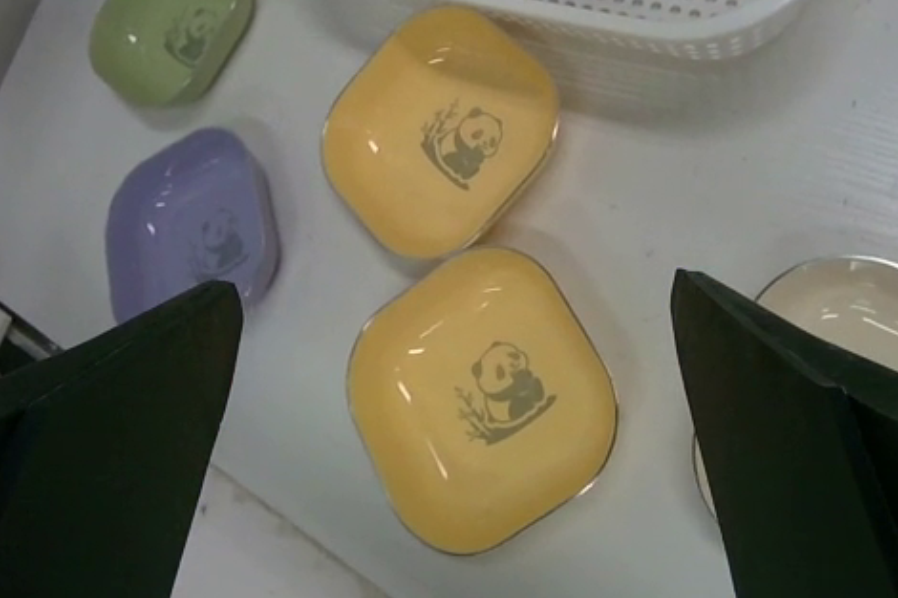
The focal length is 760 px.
Question: As seen in the picture, which way should the gripper move horizontally to make room between itself and the cream plate at (874, 308)?
1. left 2. right
Answer: 1.

Question: Toward the orange-yellow plate at (484, 407) in the image: is the cream plate at (874, 308) moved up or down?
1. down 2. up
Answer: 1.

Question: What horizontal direction, left or right, takes the cream plate at (874, 308) to the orange-yellow plate at (484, 407) in this picture?
1. right 2. left
Answer: 2.

